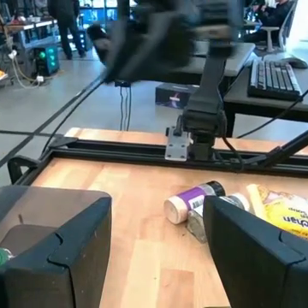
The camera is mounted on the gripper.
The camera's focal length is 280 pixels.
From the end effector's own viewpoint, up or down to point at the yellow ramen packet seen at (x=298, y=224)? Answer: down
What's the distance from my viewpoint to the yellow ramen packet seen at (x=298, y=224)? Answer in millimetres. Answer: ~411 millimetres
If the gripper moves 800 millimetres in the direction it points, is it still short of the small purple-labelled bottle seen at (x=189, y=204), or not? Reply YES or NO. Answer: NO
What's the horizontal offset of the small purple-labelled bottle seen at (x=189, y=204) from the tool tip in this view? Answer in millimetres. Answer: right 90 millimetres
